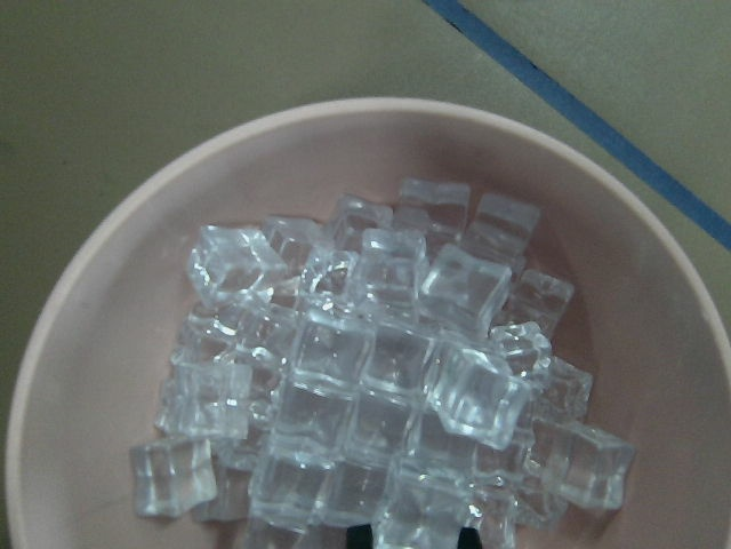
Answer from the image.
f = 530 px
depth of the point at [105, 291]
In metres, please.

Around 0.152 m

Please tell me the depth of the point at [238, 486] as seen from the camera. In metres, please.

Around 0.184 m

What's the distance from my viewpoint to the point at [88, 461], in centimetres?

Around 16.9 cm

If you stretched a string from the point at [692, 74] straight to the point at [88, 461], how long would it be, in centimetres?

Around 29.7 cm

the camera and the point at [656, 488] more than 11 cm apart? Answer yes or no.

Yes

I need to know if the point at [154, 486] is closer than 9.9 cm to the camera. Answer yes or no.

No

